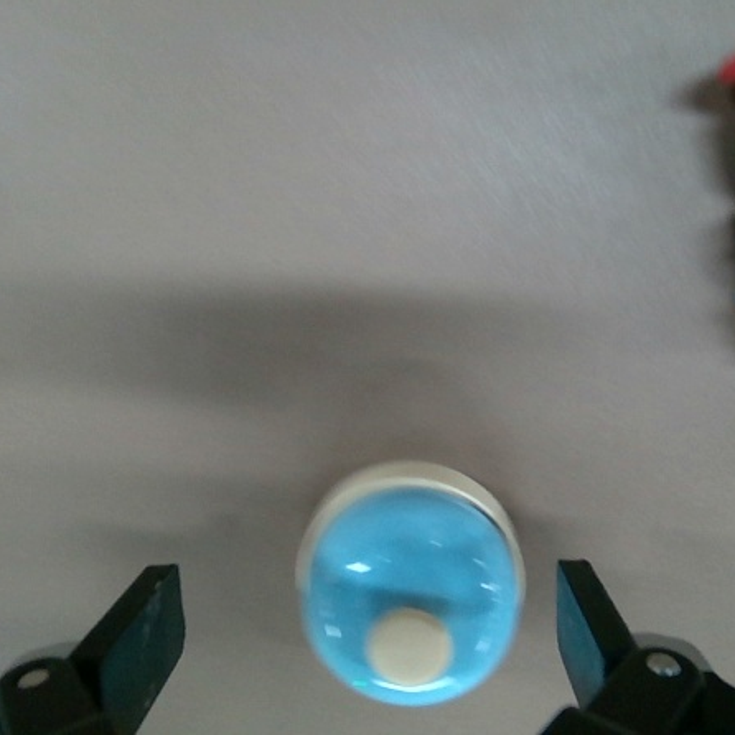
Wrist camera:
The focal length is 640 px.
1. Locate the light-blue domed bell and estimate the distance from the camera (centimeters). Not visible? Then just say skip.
(407, 603), 15.8 centimetres
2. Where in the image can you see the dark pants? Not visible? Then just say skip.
skip
